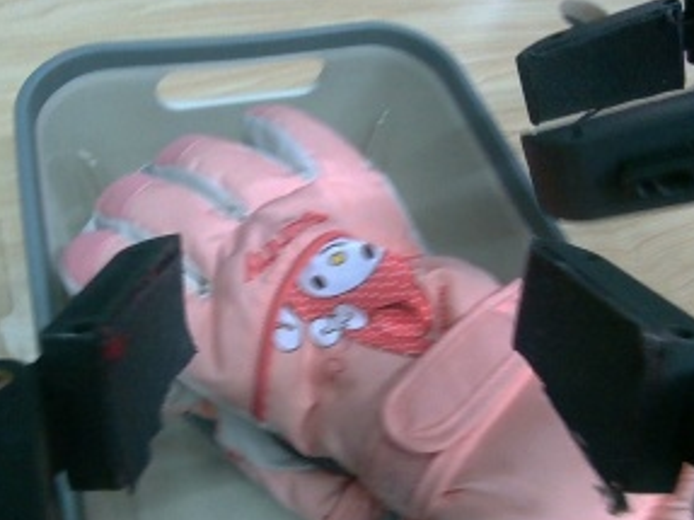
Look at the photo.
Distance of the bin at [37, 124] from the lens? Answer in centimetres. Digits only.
19.6
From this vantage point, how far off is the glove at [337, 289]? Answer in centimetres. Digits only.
15.2
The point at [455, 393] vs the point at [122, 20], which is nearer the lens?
point at [455, 393]
